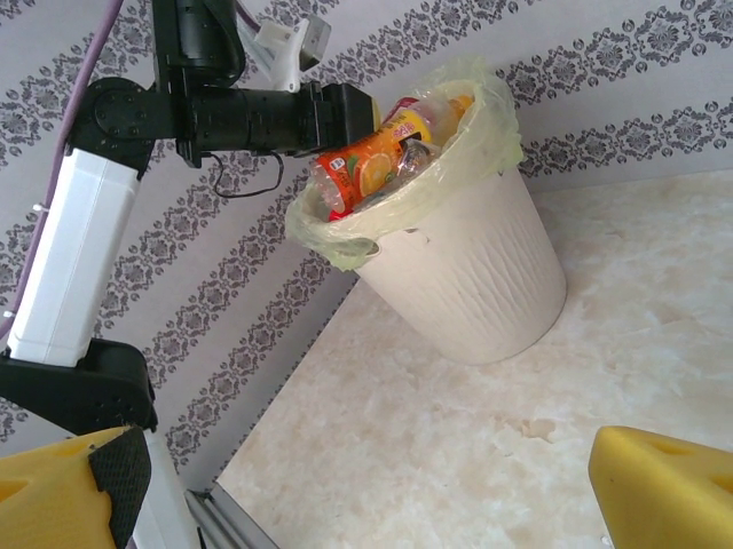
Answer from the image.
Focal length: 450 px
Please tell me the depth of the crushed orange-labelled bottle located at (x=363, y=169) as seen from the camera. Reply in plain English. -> The camera depth at the crushed orange-labelled bottle located at (x=363, y=169) is 0.466 metres.
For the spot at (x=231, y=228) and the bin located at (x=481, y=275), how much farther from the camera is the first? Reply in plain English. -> From the viewpoint, the spot at (x=231, y=228) is farther than the bin located at (x=481, y=275) by approximately 0.365 metres.
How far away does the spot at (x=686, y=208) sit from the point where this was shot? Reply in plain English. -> The estimated depth of the spot at (x=686, y=208) from the camera is 0.590 metres.
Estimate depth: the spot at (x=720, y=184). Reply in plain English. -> Relative to the camera, the spot at (x=720, y=184) sits at a depth of 0.583 metres.
